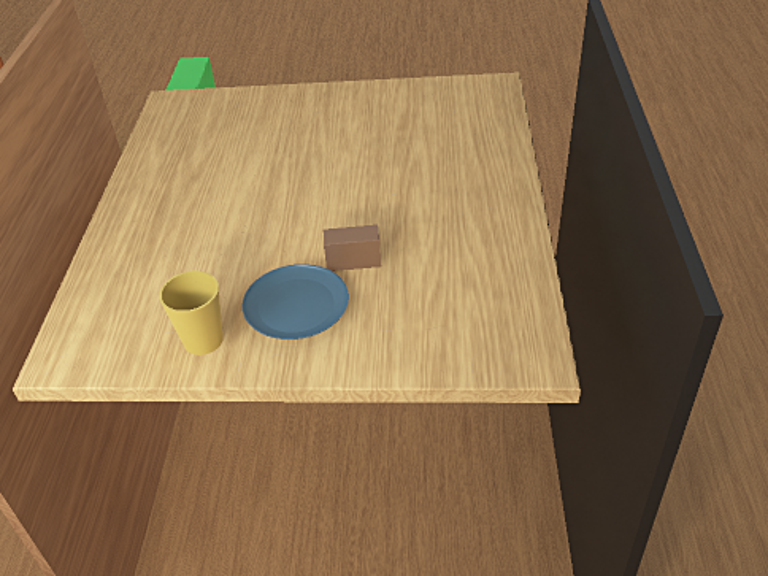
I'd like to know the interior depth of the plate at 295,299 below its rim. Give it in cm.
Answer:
1.0
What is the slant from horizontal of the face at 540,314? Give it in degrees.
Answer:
0
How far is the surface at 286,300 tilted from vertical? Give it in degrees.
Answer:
90
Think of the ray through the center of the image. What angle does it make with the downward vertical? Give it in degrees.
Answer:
47
